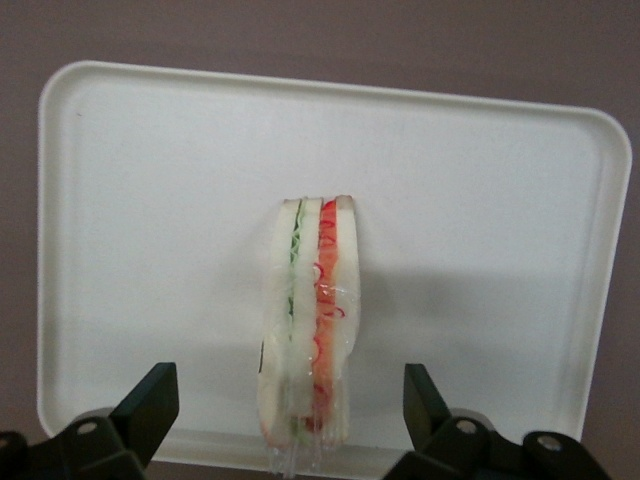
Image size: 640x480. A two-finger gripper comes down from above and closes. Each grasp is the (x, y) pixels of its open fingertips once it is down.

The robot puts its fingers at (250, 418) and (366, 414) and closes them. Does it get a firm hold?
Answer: Yes

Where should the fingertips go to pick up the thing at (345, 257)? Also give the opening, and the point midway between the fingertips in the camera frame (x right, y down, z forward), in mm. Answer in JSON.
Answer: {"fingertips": [[232, 334], [387, 344]], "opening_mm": 81, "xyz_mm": [-7, 49, 202]}

